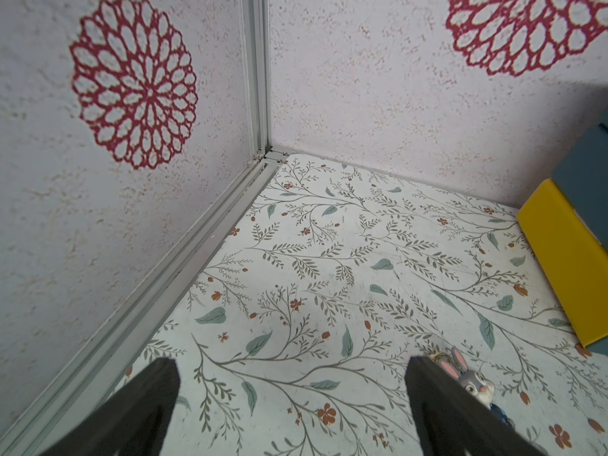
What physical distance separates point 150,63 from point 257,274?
0.260 metres

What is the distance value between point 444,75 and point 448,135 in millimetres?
92

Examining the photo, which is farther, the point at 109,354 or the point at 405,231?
the point at 405,231

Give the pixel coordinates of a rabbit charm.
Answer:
(468, 379)

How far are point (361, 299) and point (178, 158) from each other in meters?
0.309

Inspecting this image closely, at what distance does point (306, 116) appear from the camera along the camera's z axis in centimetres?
50.5

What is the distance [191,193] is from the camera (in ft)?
1.322

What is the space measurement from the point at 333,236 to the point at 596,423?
304mm

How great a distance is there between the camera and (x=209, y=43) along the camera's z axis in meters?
0.354

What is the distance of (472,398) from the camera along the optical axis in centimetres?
7.2

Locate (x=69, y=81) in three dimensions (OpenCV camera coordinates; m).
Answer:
(-0.206, -0.121, 0.218)

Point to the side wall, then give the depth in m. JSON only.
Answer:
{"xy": [70, 237], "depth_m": 0.256}

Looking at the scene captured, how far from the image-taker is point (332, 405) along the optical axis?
23.7 centimetres

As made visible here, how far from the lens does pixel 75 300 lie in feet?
0.911

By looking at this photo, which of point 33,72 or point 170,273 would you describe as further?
point 170,273

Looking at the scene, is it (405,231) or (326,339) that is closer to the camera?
(326,339)

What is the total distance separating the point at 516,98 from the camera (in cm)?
38.3

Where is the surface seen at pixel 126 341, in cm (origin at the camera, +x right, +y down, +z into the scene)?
(-19.2, 11.6, 27.4)

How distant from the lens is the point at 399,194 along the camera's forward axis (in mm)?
446
